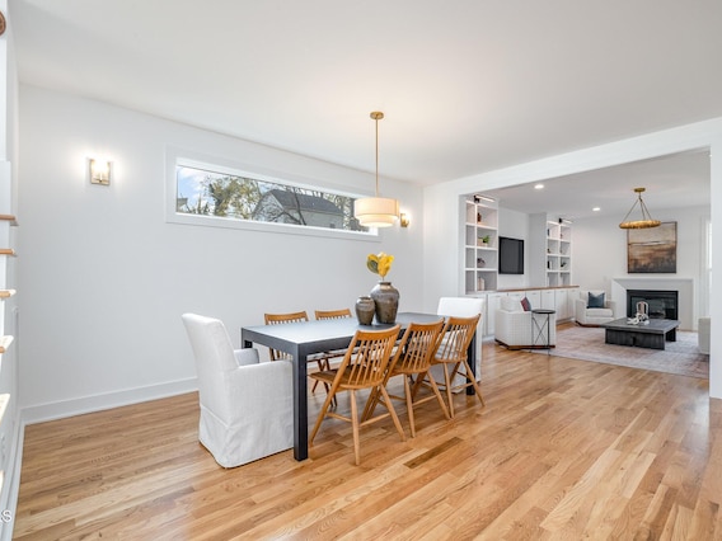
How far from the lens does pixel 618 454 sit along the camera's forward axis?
8.22ft

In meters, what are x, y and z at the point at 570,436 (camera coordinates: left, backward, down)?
(-1.52, -2.80, 1.20)

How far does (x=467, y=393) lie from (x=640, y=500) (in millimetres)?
1885

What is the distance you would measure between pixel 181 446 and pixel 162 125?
295 centimetres

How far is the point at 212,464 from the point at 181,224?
2422 millimetres

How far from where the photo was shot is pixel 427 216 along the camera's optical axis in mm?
6596

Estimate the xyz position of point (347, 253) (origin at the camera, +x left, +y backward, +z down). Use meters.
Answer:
(0.17, -5.42, -0.24)

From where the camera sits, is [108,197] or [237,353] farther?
[108,197]

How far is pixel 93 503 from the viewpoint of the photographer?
2.08 meters

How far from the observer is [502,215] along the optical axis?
8536mm

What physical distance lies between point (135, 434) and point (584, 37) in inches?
162

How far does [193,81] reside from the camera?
318 cm

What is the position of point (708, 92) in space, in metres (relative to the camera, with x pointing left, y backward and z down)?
(-2.89, -3.16, -1.48)

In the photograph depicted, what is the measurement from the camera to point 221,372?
2.42 metres

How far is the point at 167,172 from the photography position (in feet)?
12.9

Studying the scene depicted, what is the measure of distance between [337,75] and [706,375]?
5113 mm

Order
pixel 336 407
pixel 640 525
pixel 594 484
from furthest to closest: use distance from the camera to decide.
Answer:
1. pixel 336 407
2. pixel 594 484
3. pixel 640 525

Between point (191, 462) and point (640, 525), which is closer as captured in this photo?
point (640, 525)

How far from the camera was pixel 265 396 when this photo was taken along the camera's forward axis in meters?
2.58

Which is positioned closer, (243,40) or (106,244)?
(243,40)

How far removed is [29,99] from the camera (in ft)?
10.7

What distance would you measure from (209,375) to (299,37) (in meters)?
2.25

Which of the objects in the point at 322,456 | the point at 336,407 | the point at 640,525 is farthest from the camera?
the point at 336,407
